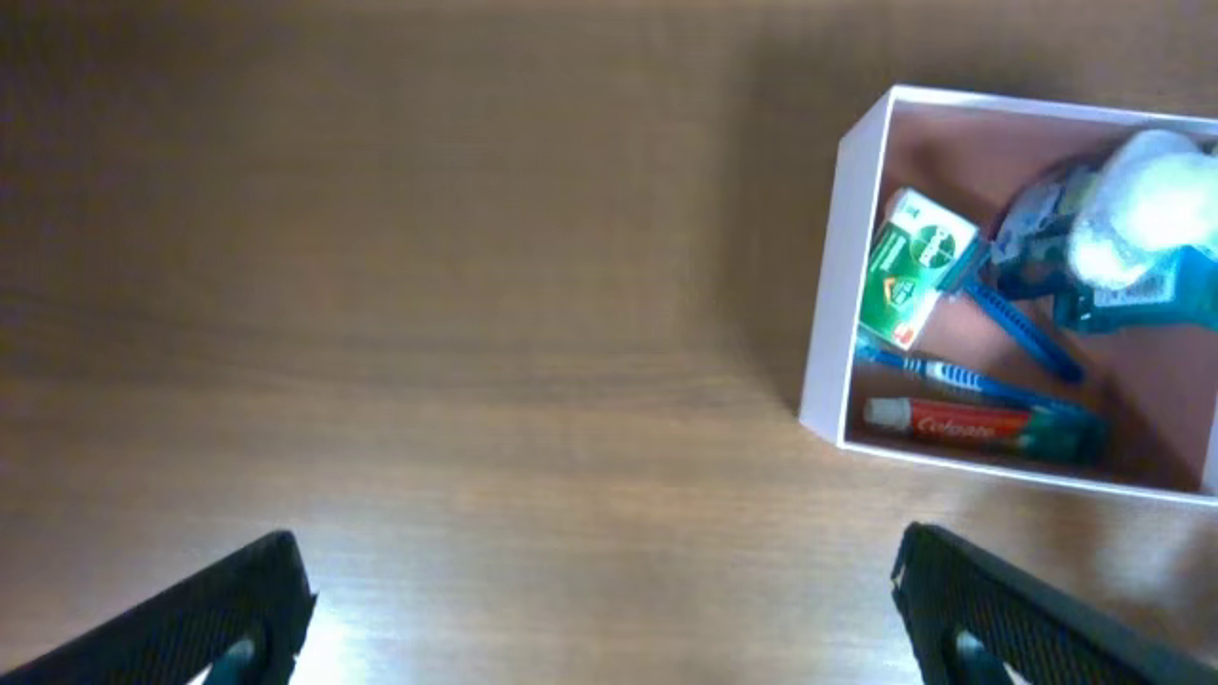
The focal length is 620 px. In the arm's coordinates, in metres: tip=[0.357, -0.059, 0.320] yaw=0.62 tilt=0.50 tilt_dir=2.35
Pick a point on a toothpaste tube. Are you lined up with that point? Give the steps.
Toothpaste tube: at (1041, 434)
Going straight down, the gripper lands at: (651, 413)
Offset right in the image ≈ 0.247 m
Offset up in the image ≈ -0.010 m
Image right, in the arm's axes = (cos(yaw), sin(yaw)) = (cos(0.62), sin(0.62)) = (0.814, 0.581)
Image up, in the arm's axes = (-sin(yaw), cos(yaw)) = (-0.581, 0.814)
Move = offset right × image right + offset up × image up = 0.247 × (0.814, 0.581) + (-0.010) × (-0.581, 0.814) = (0.207, 0.135) m
New position = tip + move = (0.357, -0.059) + (0.207, 0.135) = (0.564, 0.076) m
Length of the move = √(0.207² + 0.135²) = 0.247 m
Lined up (within 0.02 m)? 0.247 ≥ 0.02, so no
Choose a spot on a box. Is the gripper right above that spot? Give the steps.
Box: at (962, 145)
Going straight down, the gripper lands at: (651, 413)
Offset right in the image ≈ 0.199 m
Offset up in the image ≈ 0.176 m
Image right, in the arm's axes = (cos(yaw), sin(yaw)) = (cos(0.62), sin(0.62)) = (0.814, 0.581)
Image up, in the arm's axes = (-sin(yaw), cos(yaw)) = (-0.581, 0.814)
Move = offset right × image right + offset up × image up = 0.199 × (0.814, 0.581) + 0.176 × (-0.581, 0.814) = (0.060, 0.259) m
New position = tip + move = (0.357, -0.059) + (0.060, 0.259) = (0.417, 0.200) m
Length of the move = √(0.060² + 0.259²) = 0.266 m
Lined up (within 0.02 m)? 0.266 ≥ 0.02, so no
